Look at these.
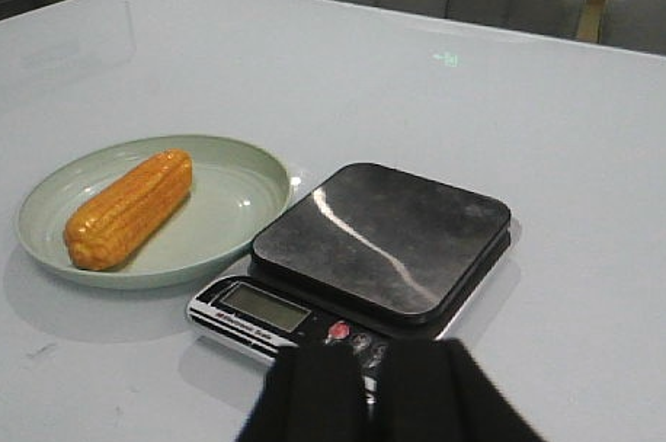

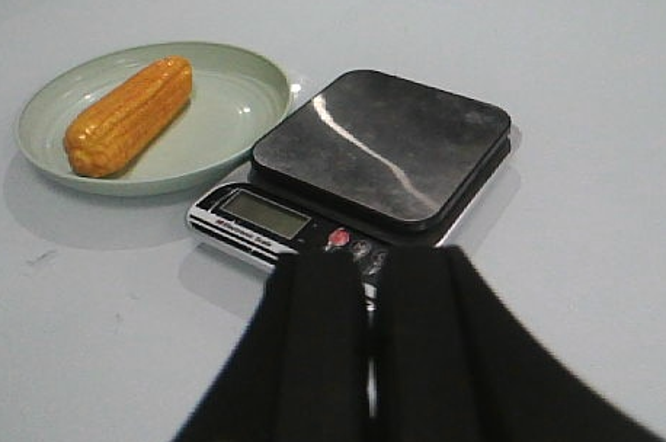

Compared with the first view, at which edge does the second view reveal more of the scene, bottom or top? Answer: Bottom
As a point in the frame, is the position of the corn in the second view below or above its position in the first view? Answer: Above
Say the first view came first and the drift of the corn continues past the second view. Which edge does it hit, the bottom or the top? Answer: The top
